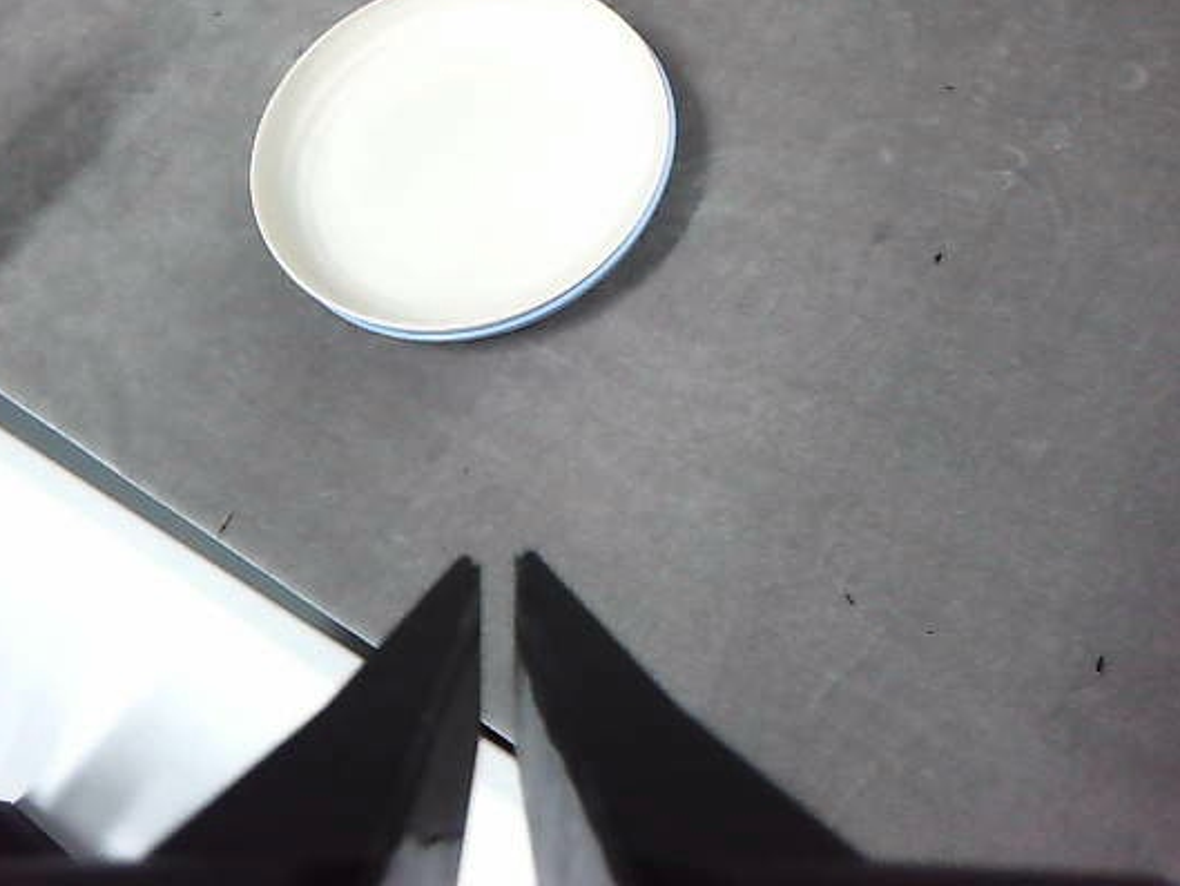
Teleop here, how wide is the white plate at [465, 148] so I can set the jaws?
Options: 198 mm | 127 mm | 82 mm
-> 198 mm
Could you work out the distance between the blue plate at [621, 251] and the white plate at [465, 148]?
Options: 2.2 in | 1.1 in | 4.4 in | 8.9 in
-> 4.4 in
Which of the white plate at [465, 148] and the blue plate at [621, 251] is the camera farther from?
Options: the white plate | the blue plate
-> the white plate
